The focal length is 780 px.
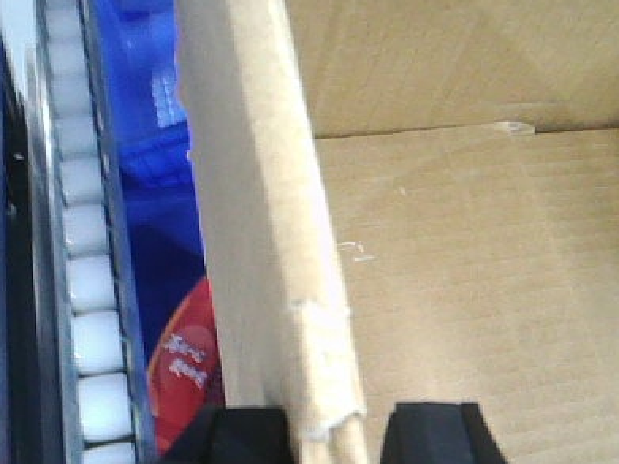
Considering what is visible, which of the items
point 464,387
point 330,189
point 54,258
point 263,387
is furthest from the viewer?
point 54,258

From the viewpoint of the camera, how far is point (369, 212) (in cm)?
33.4

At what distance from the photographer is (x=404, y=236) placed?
33.6 centimetres

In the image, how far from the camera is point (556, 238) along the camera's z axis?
34.9 cm

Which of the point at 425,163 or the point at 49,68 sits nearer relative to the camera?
the point at 425,163

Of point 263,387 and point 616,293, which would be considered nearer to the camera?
point 263,387

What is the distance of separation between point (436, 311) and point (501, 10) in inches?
4.79

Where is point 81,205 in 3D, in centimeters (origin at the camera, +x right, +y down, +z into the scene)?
(-13.5, -1.6, 46.9)

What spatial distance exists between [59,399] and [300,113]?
34.8 cm

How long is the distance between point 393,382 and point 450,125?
12.4cm

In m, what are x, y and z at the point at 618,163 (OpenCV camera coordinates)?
(0.147, -0.033, 0.373)

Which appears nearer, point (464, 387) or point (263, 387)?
point (263, 387)

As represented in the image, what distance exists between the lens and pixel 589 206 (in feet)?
1.18

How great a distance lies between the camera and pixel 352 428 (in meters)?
0.09

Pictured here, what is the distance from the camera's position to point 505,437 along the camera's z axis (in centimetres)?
30.5

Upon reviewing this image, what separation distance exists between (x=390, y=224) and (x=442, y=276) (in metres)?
0.03

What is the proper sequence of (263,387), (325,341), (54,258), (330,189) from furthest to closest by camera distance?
(54,258), (330,189), (263,387), (325,341)

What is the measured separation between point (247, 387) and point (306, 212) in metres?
0.06

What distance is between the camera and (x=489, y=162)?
0.36m

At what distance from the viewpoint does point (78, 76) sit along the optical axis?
52.6 centimetres

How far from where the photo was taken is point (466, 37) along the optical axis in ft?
0.99

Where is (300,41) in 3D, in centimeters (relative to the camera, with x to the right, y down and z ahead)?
(-0.3, -6.8, 28.1)
